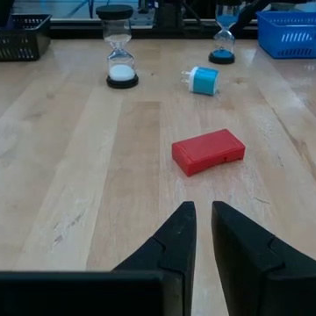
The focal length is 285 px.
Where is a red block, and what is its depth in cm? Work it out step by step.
Position in the image: (208, 152)
Edges: (176, 161), (239, 140)
Span in pixels = sqrt((239 - 176)**2 + (161 - 140)**2) = 66 px
Actual span ~ 6.4 cm
Depth = focal length * actual span / span in pixels = 285 * 6.4 / 66 = 27.6 cm
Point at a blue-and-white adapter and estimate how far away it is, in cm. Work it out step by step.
Position in the image: (201, 81)
Edges: (197, 92), (202, 67)
Span in pixels = sqrt((202 - 197)**2 + (92 - 67)**2) = 25 px
Actual span ~ 3.3 cm
Depth = focal length * actual span / span in pixels = 285 * 3.3 / 25 = 37.6 cm
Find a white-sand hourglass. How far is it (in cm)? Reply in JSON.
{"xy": [121, 47], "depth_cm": 38.4}
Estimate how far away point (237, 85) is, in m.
0.408
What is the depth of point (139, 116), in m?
0.337
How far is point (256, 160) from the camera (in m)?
0.274
